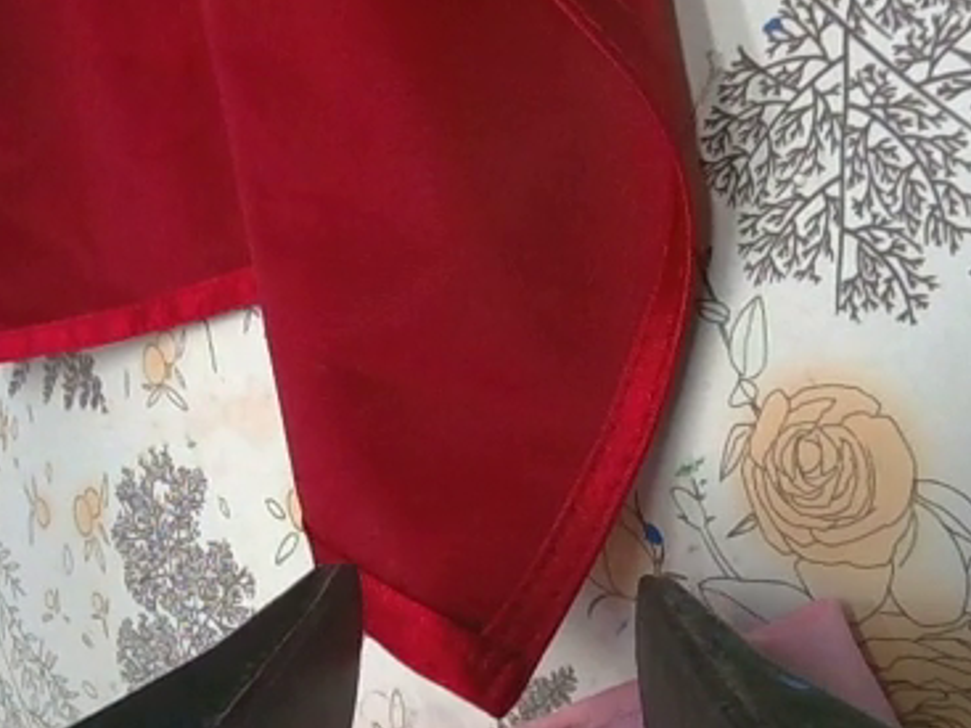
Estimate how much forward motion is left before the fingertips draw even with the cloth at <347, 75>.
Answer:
Roughly 2.8 inches.
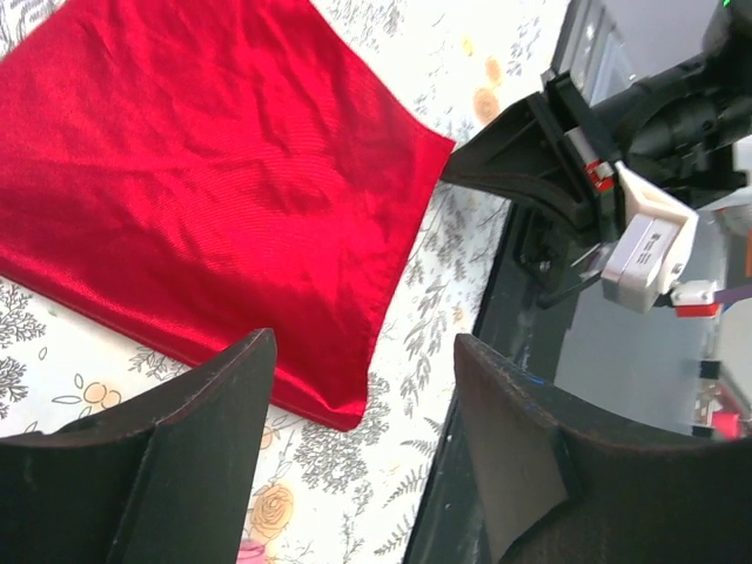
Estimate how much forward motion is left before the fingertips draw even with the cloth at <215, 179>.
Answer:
Roughly 4.9 inches.
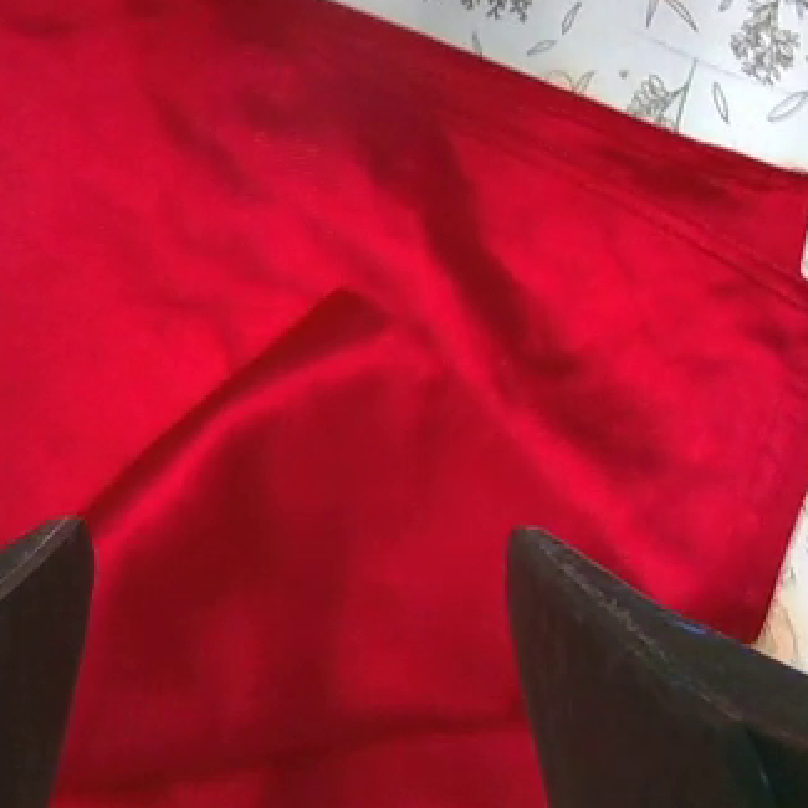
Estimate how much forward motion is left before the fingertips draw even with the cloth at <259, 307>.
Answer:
Roughly 3.7 inches.
